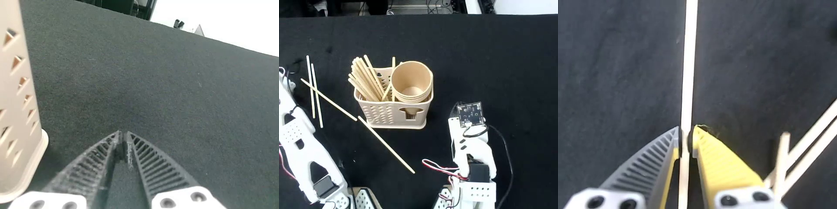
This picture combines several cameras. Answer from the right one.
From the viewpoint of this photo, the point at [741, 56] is 13.7cm away.
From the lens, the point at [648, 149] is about 10.6cm away.
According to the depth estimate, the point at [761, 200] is 7.6cm from the camera.
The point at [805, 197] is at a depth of 14.7cm.
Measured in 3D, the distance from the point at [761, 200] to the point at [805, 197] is 9.7cm.
